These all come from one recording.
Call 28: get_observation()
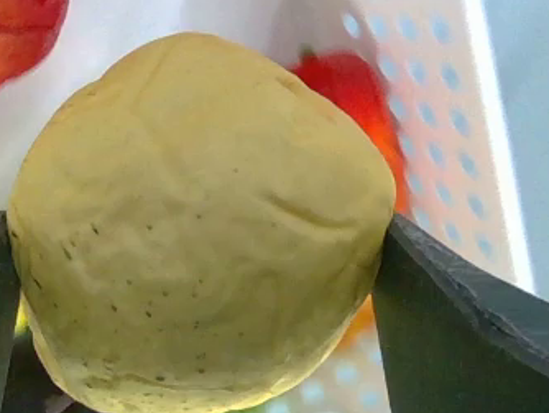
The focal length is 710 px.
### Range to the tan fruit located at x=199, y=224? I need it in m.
Approximately 0.11 m.

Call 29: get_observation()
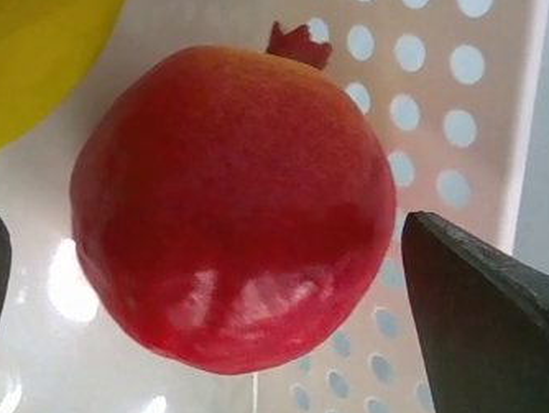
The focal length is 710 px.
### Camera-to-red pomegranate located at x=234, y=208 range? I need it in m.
Approximately 0.14 m.

